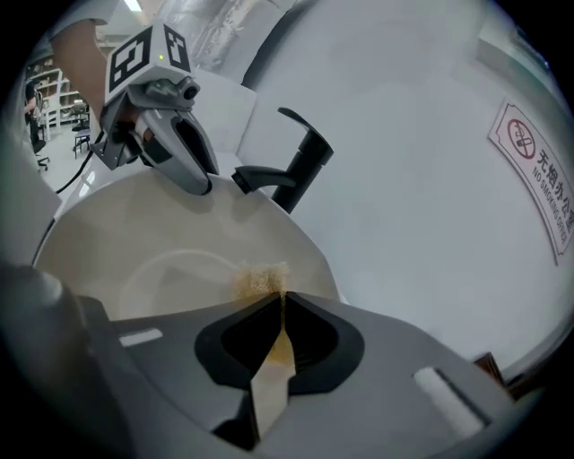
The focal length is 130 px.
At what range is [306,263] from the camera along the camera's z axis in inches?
6.35

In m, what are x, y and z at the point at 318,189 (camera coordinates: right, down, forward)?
(0.069, -0.077, 0.266)

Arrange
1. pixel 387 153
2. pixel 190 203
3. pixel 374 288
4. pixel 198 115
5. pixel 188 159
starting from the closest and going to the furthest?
pixel 188 159 → pixel 190 203 → pixel 387 153 → pixel 374 288 → pixel 198 115

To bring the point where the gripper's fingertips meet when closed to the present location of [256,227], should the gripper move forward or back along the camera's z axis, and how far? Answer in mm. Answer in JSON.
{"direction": "forward", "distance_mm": 70}

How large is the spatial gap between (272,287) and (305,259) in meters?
0.060

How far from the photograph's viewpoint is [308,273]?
0.520 feet

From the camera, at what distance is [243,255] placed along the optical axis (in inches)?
6.97

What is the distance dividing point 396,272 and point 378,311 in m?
0.083

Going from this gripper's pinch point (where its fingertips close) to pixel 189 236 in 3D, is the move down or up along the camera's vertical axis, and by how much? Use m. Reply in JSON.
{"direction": "up", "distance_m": 0.041}

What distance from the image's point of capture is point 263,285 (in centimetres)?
11.9

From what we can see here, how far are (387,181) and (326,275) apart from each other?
17.4cm

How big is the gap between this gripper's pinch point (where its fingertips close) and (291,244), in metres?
0.070

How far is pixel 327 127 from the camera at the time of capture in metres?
0.232

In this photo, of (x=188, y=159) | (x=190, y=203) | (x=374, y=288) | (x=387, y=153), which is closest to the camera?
(x=188, y=159)

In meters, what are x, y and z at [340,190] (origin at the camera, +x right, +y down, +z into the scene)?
(0.102, -0.068, 0.235)

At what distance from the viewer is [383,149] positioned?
174 millimetres

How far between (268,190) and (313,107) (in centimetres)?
22.9

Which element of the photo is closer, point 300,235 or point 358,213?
point 300,235

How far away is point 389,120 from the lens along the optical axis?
15.5cm

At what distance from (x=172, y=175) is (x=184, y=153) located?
0.93 inches

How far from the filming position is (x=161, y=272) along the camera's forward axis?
5.11 inches

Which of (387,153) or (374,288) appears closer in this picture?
(387,153)

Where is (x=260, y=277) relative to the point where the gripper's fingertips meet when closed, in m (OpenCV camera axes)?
(-0.016, -0.006, 0.015)

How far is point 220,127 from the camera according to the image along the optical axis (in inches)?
14.50

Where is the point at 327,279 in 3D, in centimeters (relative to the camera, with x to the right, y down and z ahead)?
(4.9, 5.9, 14.6)

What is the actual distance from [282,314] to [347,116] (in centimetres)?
32.2
